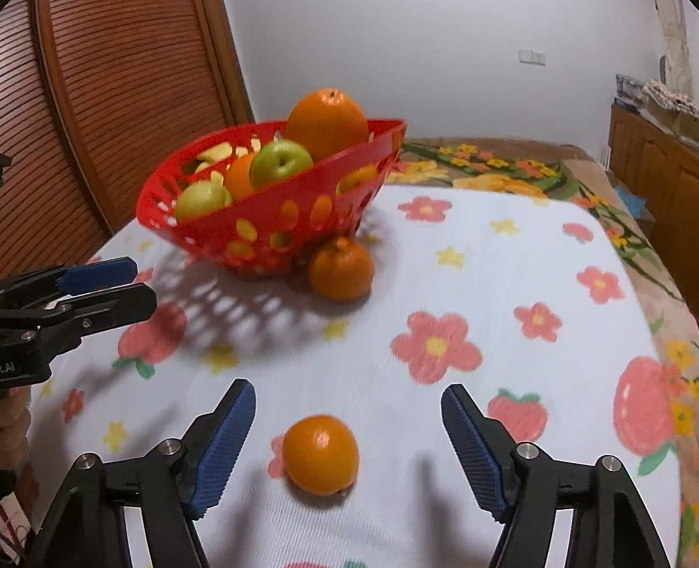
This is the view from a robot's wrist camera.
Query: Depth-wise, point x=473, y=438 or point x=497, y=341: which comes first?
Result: point x=473, y=438
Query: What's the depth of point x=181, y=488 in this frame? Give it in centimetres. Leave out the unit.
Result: 5.8
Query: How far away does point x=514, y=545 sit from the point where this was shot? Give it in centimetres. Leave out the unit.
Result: 4.0
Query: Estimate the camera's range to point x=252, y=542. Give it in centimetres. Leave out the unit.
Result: 11.1
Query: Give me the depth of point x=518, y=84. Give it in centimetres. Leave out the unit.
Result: 147.8
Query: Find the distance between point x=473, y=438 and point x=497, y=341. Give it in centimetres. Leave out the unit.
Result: 11.5
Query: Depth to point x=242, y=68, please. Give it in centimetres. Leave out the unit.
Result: 183.1
